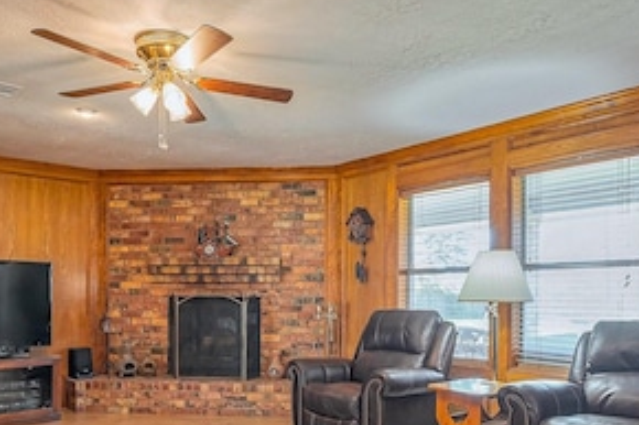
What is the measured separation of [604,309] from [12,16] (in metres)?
3.88

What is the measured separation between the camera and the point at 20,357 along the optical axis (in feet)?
16.2

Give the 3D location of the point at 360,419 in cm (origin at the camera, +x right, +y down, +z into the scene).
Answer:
(26, 140, 388)

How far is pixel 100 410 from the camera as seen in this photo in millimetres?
5348

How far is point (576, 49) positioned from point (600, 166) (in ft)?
3.82

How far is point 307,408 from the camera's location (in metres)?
4.21

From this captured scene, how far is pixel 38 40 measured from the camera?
3044 mm

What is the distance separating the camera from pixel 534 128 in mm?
4498

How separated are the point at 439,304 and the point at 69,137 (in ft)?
11.1

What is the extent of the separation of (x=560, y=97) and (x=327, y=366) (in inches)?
96.2

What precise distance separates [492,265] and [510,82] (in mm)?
1126

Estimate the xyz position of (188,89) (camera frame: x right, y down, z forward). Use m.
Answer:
(-0.80, -0.72, 3.67)

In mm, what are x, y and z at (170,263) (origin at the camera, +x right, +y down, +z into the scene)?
(-1521, 536, 5915)

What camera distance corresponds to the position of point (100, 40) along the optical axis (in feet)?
9.95

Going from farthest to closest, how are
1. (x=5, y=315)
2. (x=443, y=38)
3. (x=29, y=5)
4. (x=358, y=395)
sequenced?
(x=5, y=315) > (x=358, y=395) > (x=443, y=38) > (x=29, y=5)

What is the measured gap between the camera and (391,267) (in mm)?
5400

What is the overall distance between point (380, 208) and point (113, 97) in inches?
102

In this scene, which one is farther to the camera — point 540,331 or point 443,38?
point 540,331

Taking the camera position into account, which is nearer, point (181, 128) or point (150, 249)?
point (181, 128)

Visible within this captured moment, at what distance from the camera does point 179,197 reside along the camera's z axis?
237 inches

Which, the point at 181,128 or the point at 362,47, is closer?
the point at 362,47

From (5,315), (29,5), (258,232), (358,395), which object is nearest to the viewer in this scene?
(29,5)

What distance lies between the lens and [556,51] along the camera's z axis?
3.41 m
